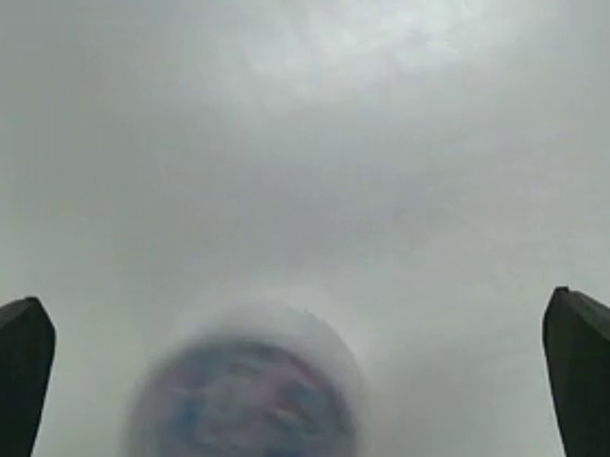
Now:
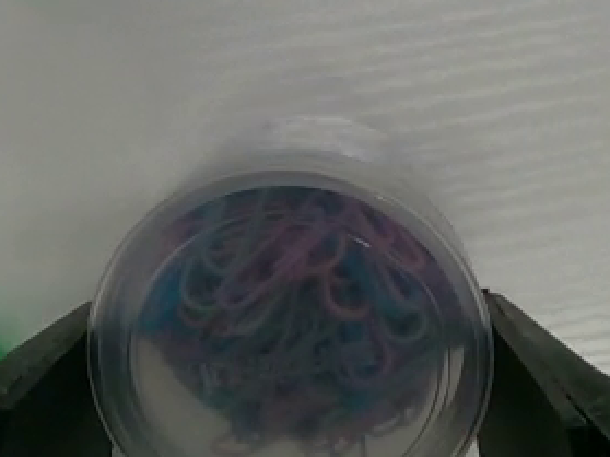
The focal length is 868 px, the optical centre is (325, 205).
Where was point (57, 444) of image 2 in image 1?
on the gripper
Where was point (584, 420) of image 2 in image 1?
on the gripper
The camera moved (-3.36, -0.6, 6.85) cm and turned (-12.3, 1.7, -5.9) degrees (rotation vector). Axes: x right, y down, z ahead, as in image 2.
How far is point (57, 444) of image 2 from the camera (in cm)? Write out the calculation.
Same point in image 1: it moves with the camera, so can't triangulate
Depth by eye ≈ 11.2 cm
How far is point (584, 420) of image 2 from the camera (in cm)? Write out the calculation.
Same point in image 1: it moves with the camera, so can't triangulate
Depth by eye ≈ 8.9 cm
